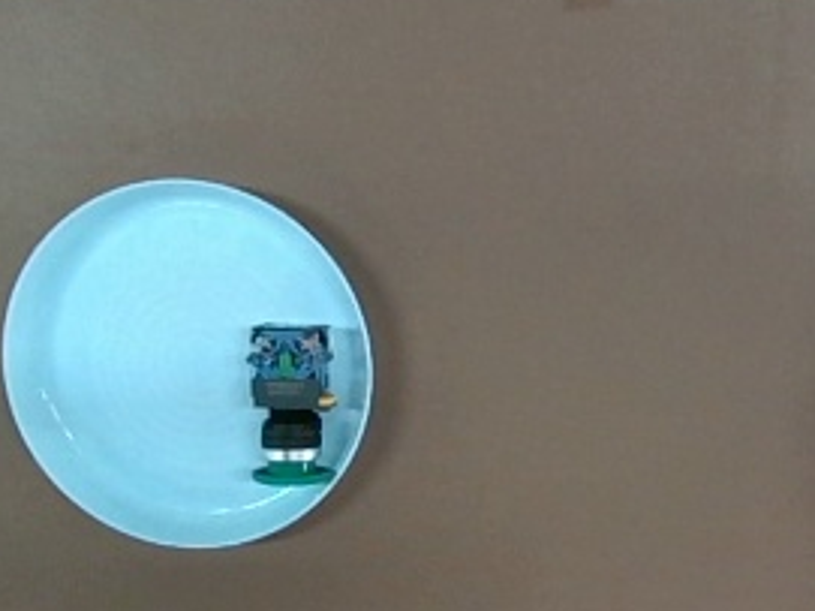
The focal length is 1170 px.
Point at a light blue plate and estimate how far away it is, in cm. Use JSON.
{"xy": [136, 299], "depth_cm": 58.5}
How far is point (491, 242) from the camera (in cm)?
57.8
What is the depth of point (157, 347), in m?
0.59
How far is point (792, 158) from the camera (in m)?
0.57
